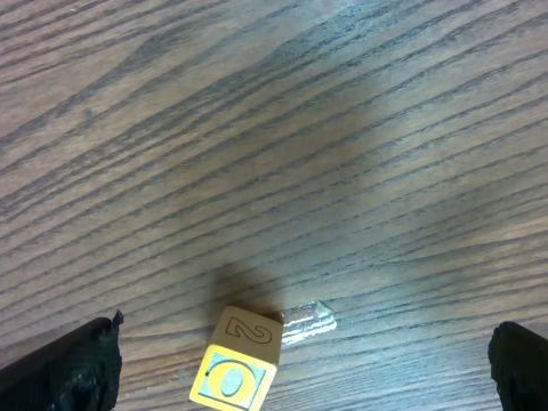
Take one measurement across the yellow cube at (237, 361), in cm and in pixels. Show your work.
Physical span ≈ 3.0 cm
Edge pixels: (205, 350), (274, 375)
Apparent span = √((274 - 205)² + (375 - 350)²) = 73 px
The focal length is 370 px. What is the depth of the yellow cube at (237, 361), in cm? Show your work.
Distance = focal length × physical span / apparent span = 370 × 3.0 / 73 = 15.2 cm
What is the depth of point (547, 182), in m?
0.157
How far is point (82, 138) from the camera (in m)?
0.154
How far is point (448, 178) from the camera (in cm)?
15.8
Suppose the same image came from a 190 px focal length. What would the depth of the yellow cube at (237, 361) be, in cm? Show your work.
Distance = focal length × physical span / apparent span = 190 × 3.0 / 73 = 7.8 cm
